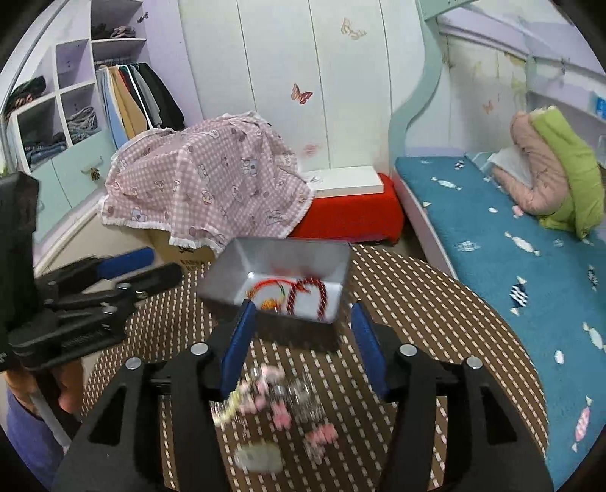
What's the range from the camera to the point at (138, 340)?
It's roughly 249 millimeters from the lens.
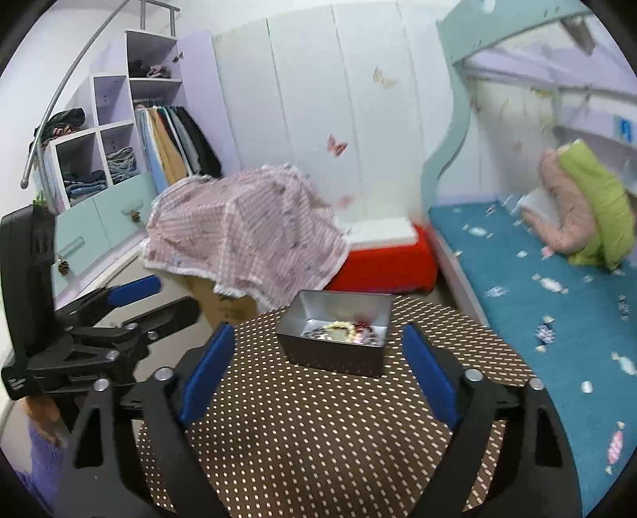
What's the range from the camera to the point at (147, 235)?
It's roughly 929 millimeters from the lens.
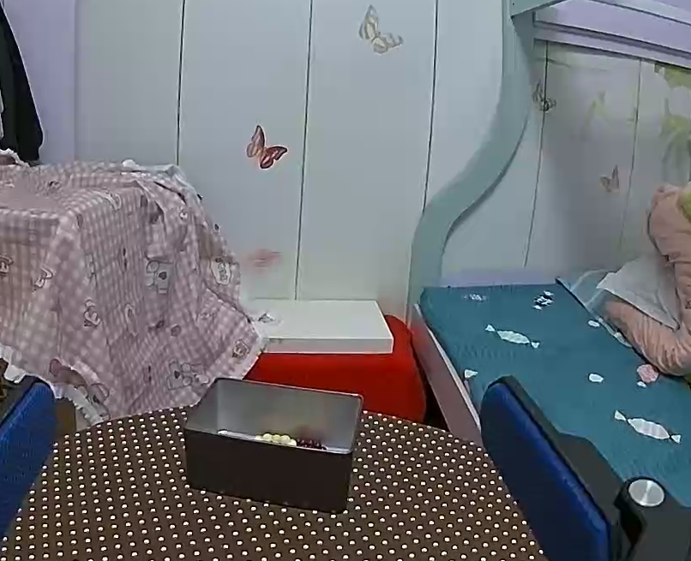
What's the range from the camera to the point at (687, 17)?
It's roughly 1176 millimeters from the lens.
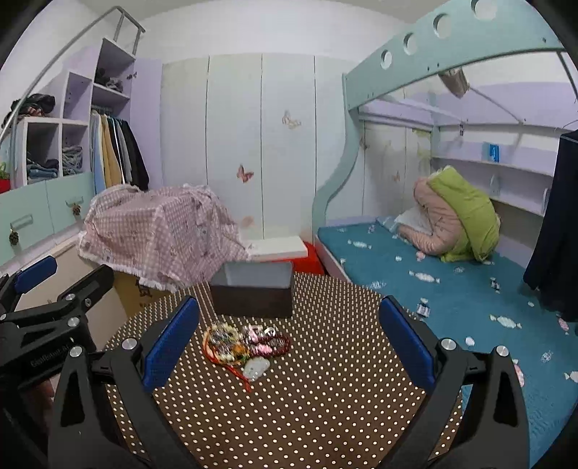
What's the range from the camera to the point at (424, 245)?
It's roughly 1197 millimeters from the lens.
